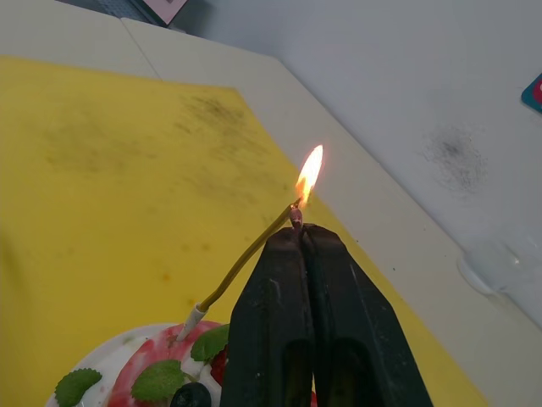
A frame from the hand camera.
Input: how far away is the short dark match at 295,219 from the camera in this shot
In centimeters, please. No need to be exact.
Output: I'd estimate 11 cm.
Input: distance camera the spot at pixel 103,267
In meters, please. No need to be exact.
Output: Depth: 0.22 m.
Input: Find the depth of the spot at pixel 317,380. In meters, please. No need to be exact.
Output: Estimated at 0.07 m.
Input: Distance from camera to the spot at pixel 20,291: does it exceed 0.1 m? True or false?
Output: true
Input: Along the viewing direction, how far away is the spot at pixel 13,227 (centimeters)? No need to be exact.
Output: It's roughly 21 cm from the lens.
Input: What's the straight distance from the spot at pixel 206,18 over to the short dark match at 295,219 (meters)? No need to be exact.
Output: Roughly 1.09 m in a straight line.
